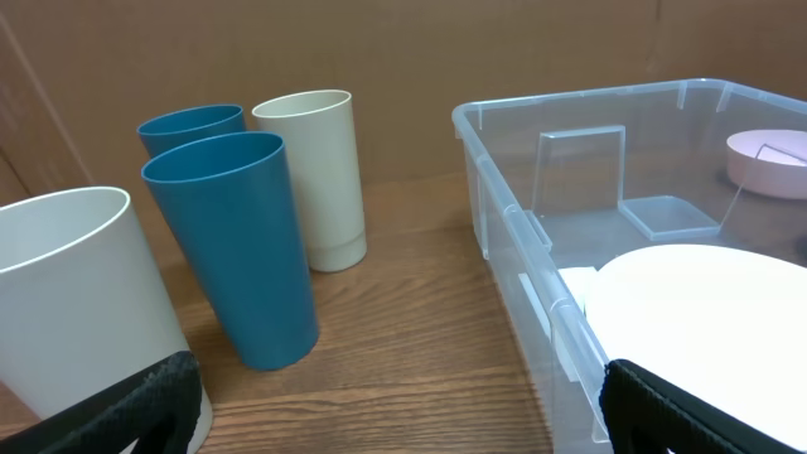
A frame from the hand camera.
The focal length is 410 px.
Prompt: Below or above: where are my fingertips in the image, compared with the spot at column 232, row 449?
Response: Above

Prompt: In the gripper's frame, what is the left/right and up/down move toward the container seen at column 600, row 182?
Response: Right by 22.2 centimeters; down by 8.4 centimeters

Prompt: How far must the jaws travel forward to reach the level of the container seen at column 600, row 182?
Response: 36.8 centimeters

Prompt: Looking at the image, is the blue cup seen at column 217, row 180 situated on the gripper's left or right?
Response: Left

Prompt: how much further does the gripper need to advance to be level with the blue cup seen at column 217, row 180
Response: 14.8 centimeters

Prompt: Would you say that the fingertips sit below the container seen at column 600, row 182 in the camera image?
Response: Yes

